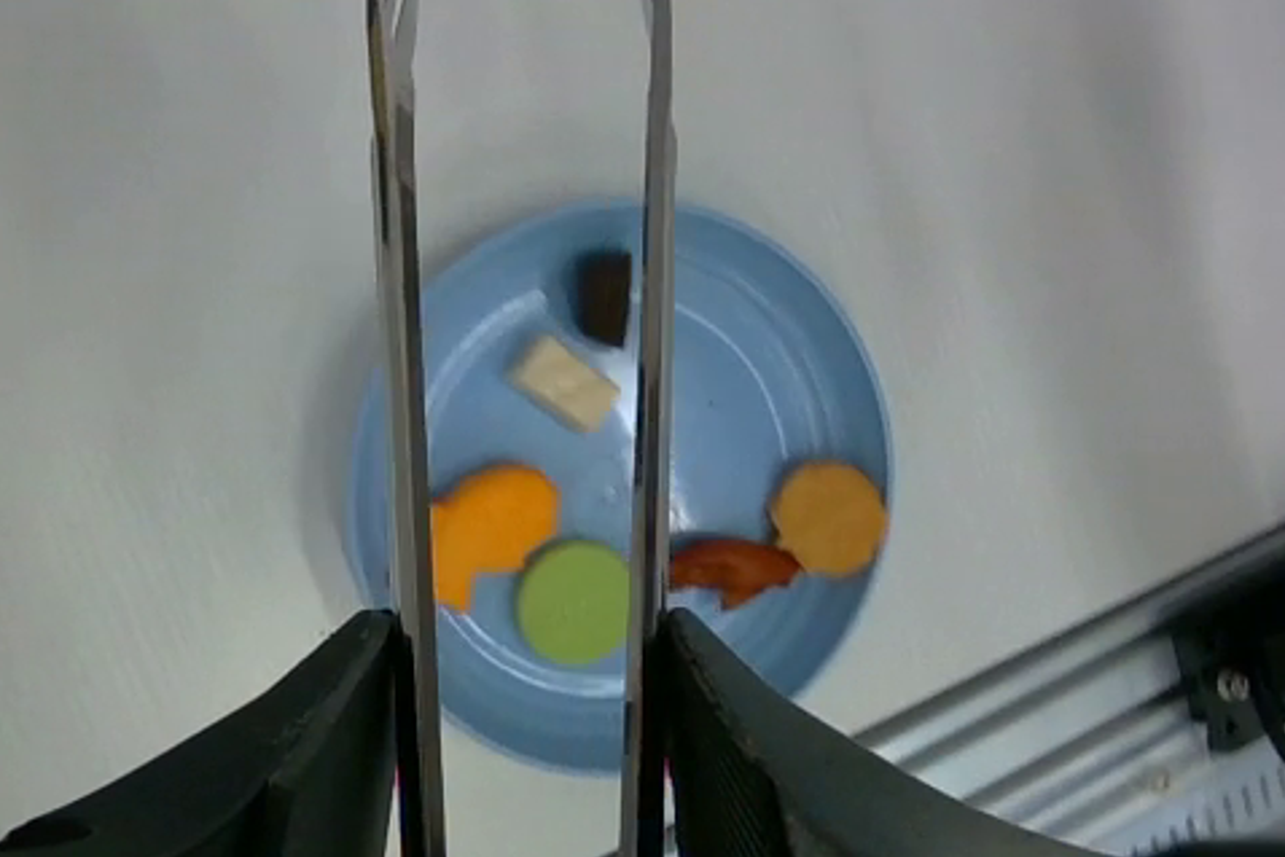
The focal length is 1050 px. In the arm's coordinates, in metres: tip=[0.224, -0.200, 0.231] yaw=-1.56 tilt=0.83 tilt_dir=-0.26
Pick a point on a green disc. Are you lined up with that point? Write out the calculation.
Green disc: at (571, 603)
Where the gripper would land if lowered vertically: (357, 513)
Offset right in the image ≈ 0.076 m
Offset up in the image ≈ -0.035 m
Image right, in the arm's axes = (cos(yaw), sin(yaw)) = (cos(-1.56), sin(-1.56)) = (0.011, -1.000)
Image up, in the arm's axes = (-sin(yaw), cos(yaw)) = (1.000, 0.011)
Move = offset right × image right + offset up × image up = 0.076 × (0.011, -1.000) + (-0.035) × (1.000, 0.011) = (-0.034, -0.076) m
New position = tip + move = (0.224, -0.200) + (-0.034, -0.076) = (0.190, -0.276) m
Length of the move = √((-0.034)² + (-0.076)²) = 0.083 m
Lined up (within 0.02 m)? 0.083 ≥ 0.02, so no
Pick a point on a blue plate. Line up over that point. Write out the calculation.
Blue plate: at (775, 388)
Where the gripper would land if lowered vertically: (357, 513)
Offset right in the image ≈ 0.156 m
Offset up in the image ≈ 0.041 m
Image right, in the arm's axes = (cos(yaw), sin(yaw)) = (cos(-1.56), sin(-1.56)) = (0.011, -1.000)
Image up, in the arm's axes = (-sin(yaw), cos(yaw)) = (1.000, 0.011)
Move = offset right × image right + offset up × image up = 0.156 × (0.011, -1.000) + 0.041 × (1.000, 0.011) = (0.043, -0.156) m
New position = tip + move = (0.224, -0.200) + (0.043, -0.156) = (0.267, -0.356) m
Length of the move = √(0.043² + (-0.156)²) = 0.162 m
Lined up before moving (within 0.02 m)? 0.162 ≥ 0.02, so no
